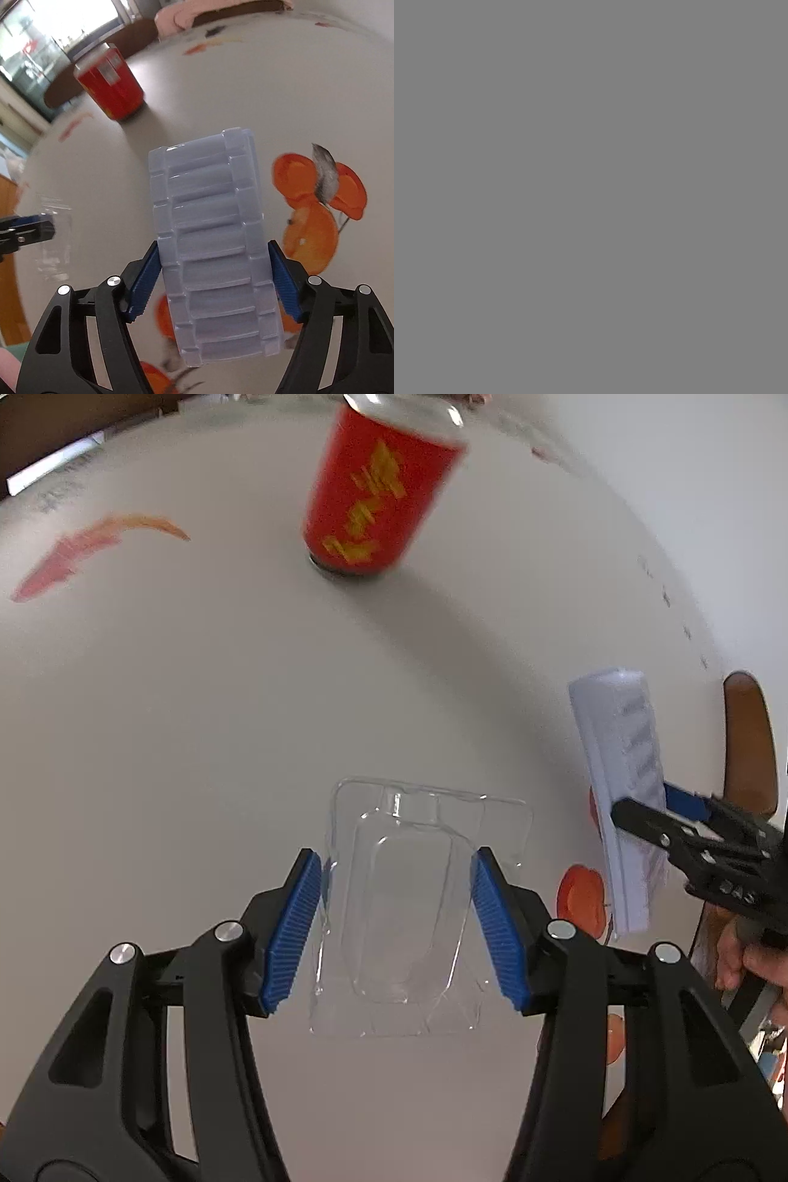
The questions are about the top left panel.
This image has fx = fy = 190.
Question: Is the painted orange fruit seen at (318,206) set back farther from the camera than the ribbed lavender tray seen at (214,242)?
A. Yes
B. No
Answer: A.

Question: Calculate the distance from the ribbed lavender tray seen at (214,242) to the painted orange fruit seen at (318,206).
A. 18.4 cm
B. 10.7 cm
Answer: B.

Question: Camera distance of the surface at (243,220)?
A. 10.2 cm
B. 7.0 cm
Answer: A.

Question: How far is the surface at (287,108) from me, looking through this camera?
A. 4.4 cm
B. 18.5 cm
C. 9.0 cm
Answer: B.

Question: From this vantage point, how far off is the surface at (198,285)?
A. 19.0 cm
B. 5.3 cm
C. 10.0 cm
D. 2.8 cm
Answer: C.

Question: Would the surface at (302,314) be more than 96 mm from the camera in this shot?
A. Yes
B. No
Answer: B.

